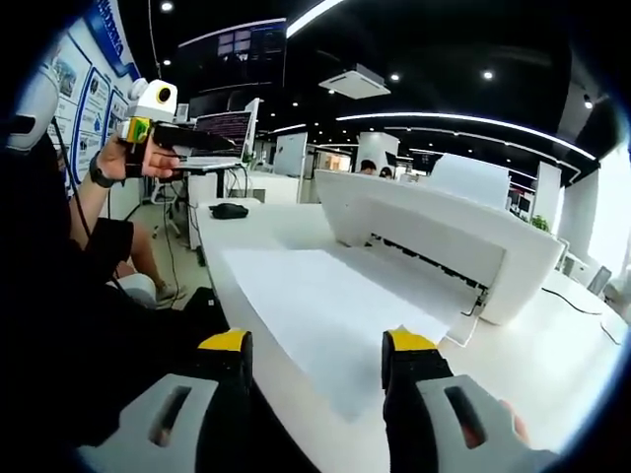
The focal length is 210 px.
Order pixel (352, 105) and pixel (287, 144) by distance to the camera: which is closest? pixel (287, 144)
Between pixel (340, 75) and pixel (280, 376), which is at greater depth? pixel (340, 75)
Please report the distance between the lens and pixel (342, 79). 2.67m
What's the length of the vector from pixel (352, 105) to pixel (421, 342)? 5.42m
